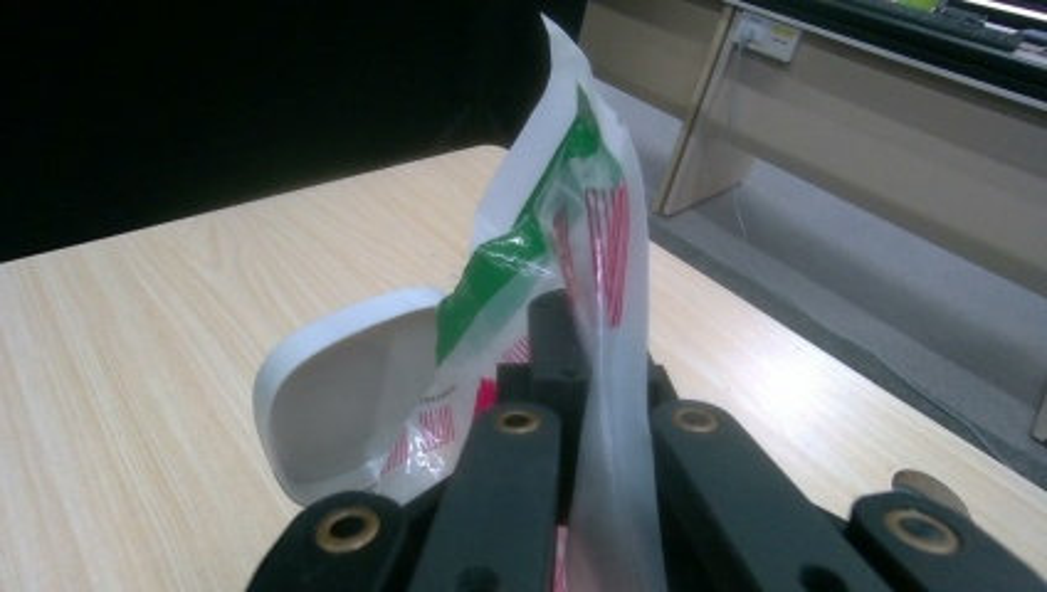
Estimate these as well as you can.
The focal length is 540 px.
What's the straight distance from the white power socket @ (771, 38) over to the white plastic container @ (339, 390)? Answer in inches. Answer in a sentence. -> The direct distance between the white power socket @ (771, 38) and the white plastic container @ (339, 390) works out to 64.2 inches.
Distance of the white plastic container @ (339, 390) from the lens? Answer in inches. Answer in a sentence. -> The camera sees the white plastic container @ (339, 390) at a depth of 6.3 inches.
